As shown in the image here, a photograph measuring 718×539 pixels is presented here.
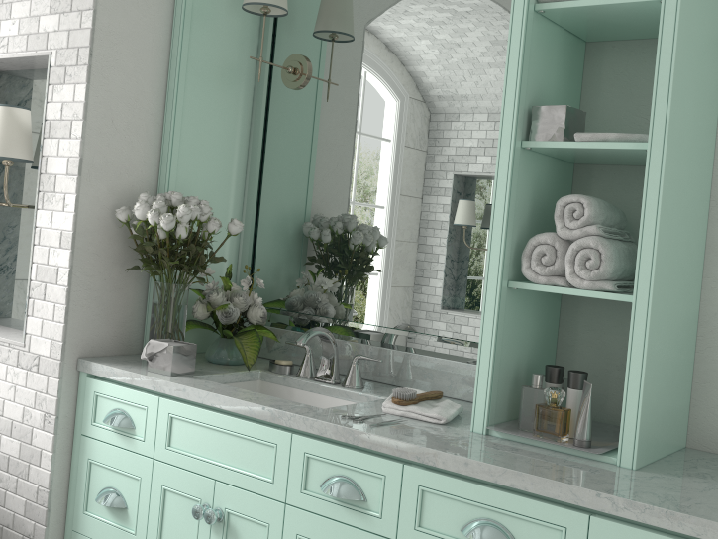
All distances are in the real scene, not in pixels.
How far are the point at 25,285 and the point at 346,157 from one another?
1441mm

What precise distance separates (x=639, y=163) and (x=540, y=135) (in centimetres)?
38

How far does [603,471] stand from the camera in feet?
7.40

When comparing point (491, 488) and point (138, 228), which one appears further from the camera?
point (138, 228)

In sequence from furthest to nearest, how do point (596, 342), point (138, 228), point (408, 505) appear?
point (138, 228) > point (596, 342) > point (408, 505)

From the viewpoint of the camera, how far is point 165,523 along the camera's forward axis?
2.97m

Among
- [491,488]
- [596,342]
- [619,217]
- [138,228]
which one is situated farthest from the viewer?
[138,228]

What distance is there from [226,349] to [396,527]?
1.25 m

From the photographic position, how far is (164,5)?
341 centimetres

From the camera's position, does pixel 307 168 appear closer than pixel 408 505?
No

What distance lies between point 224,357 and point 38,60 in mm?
1378

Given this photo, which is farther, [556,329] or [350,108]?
[350,108]

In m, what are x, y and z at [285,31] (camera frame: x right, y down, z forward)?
(-0.31, -1.00, 3.67)

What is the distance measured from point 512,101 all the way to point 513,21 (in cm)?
24

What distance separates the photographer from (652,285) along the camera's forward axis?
7.46 ft

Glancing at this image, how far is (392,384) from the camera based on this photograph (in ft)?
10.8

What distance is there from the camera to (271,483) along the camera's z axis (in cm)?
269

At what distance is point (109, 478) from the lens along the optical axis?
10.3 feet

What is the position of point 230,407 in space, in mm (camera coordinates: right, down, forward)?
(-404, 433, 2786)

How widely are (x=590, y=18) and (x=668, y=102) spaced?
18.1 inches

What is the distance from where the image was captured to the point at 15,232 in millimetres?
3736

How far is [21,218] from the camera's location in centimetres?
371

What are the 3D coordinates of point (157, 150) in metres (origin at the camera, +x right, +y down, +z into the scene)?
(-0.79, -0.47, 3.46)
